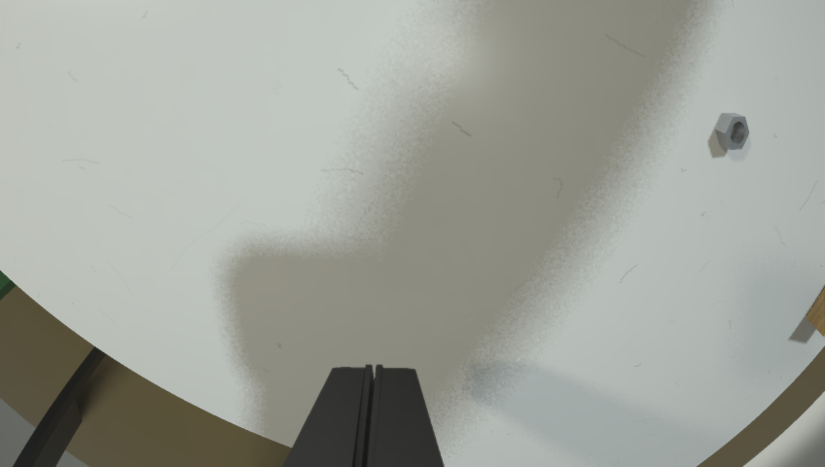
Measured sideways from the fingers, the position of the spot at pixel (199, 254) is 54 millimetres left.
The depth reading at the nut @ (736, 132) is 77 millimetres.
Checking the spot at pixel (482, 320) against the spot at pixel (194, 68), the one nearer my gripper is the spot at pixel (482, 320).
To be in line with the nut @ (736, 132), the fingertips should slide 102 millimetres right.
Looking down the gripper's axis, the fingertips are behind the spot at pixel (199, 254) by 26 millimetres.
